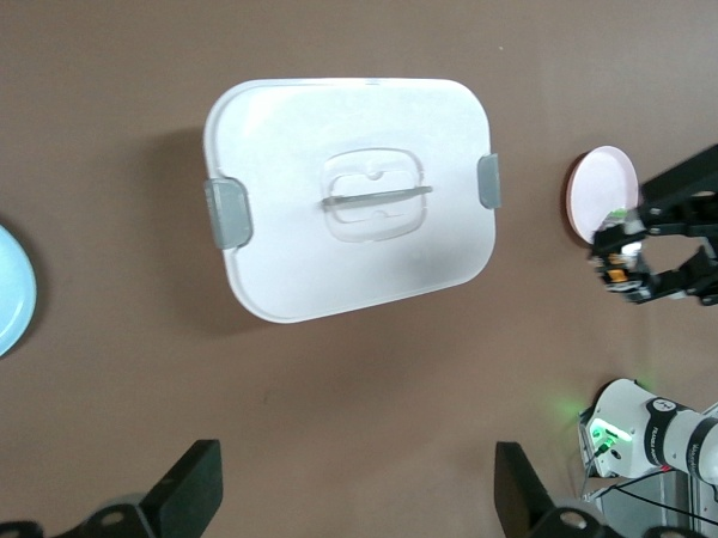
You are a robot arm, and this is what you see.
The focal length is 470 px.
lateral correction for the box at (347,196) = left
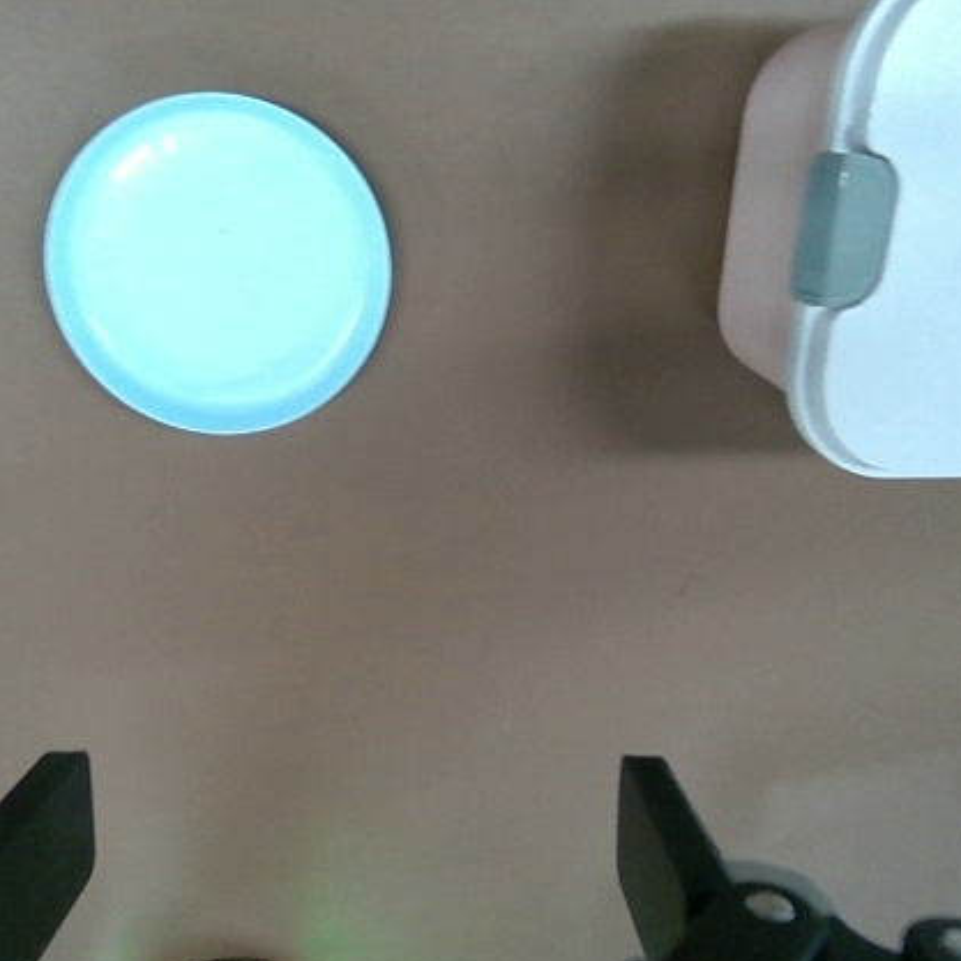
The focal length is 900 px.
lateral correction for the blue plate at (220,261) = left
